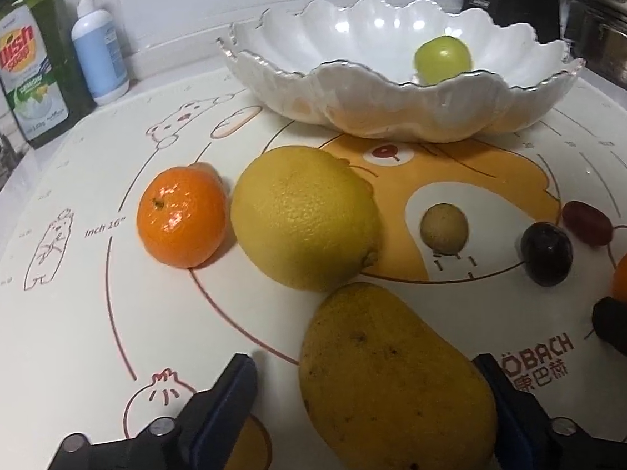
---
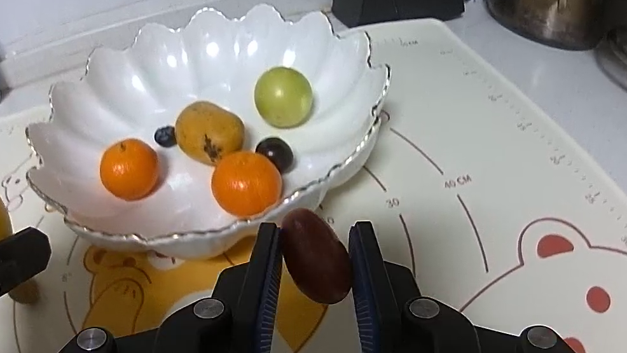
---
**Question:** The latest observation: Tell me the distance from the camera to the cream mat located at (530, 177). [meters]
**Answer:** 0.283 m or so.

